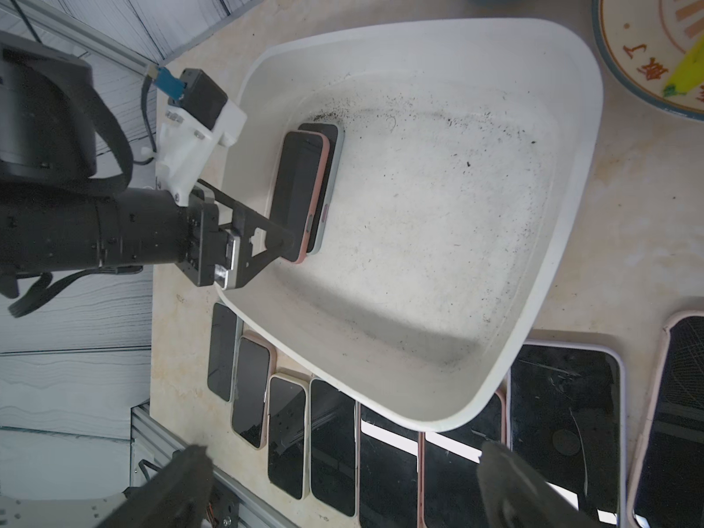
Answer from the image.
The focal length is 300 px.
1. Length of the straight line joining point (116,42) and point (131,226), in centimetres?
about 63.0 centimeters
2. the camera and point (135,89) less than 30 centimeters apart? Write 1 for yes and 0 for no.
0
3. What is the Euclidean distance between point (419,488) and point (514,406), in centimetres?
about 13.0 centimeters
